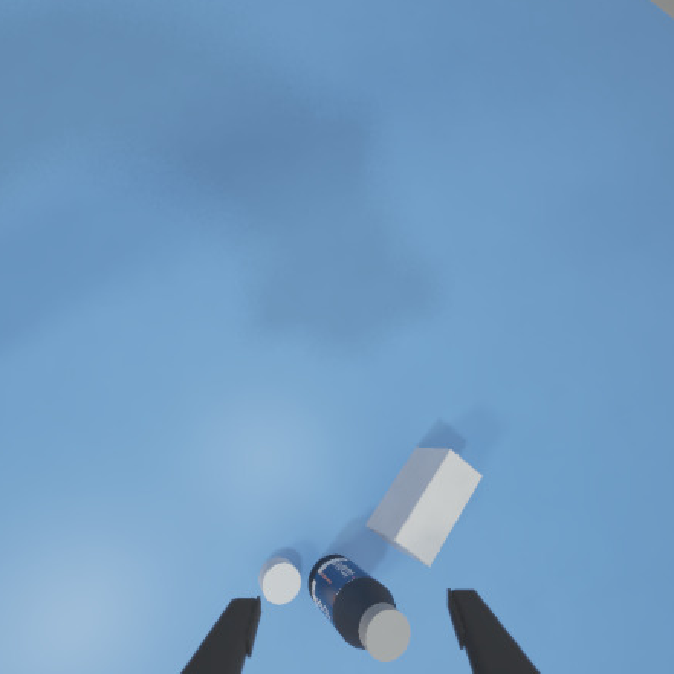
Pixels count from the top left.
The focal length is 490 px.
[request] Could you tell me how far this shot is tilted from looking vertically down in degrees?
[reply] 20
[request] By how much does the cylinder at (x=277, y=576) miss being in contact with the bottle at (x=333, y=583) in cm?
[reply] 1.2
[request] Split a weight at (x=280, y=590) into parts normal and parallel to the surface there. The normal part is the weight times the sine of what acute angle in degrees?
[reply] 90
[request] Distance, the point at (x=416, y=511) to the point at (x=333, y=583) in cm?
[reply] 8.1
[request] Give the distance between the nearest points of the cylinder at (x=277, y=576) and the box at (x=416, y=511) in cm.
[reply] 7.0
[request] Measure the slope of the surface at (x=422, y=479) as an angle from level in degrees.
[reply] 89
